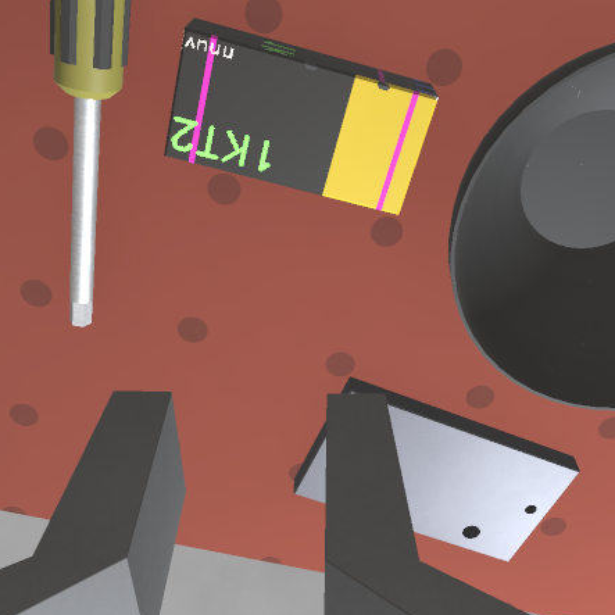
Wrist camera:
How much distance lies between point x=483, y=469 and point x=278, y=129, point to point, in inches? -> 6
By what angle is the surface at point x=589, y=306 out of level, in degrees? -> 49
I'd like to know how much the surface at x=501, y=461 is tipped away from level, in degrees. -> 0
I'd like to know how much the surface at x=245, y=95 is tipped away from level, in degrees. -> 0
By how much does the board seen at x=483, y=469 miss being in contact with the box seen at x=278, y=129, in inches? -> 3
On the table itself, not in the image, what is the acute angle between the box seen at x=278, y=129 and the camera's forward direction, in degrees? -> 78
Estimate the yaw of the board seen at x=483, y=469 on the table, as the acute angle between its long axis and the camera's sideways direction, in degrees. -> 23
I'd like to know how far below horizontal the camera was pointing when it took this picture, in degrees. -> 60
